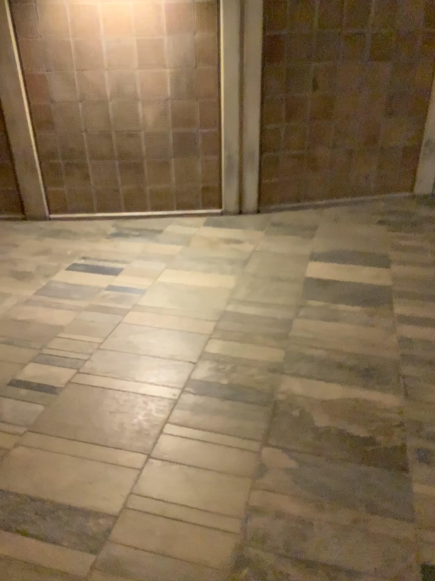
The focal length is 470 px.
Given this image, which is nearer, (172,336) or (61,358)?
(61,358)

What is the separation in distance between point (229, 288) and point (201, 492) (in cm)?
171

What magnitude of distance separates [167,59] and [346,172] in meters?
2.05

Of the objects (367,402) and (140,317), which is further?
(140,317)

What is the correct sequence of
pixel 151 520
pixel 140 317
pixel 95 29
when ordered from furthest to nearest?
pixel 95 29 → pixel 140 317 → pixel 151 520

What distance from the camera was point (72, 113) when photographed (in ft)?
13.9

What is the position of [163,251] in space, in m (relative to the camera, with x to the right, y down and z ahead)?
(-0.45, -0.27, 3.94)

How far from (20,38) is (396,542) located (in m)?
4.33

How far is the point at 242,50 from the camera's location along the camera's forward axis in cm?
407

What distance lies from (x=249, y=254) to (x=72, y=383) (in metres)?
1.90

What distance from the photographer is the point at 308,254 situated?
3.86m

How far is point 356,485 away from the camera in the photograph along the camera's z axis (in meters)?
1.85

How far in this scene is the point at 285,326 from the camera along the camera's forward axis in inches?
114

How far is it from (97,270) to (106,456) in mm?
1899

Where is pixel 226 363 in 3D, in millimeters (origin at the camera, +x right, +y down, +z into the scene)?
(55, 430, 2586)

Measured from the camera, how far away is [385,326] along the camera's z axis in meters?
2.86

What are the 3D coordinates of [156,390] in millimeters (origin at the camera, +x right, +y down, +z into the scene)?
(-305, 537, 2398)

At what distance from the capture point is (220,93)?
4.20m

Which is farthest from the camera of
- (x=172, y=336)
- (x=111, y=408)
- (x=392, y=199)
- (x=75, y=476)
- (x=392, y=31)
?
(x=392, y=199)

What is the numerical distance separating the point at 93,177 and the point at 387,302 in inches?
115

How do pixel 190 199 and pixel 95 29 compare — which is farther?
pixel 190 199

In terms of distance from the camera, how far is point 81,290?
3367mm

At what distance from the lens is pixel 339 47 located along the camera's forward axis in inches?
166
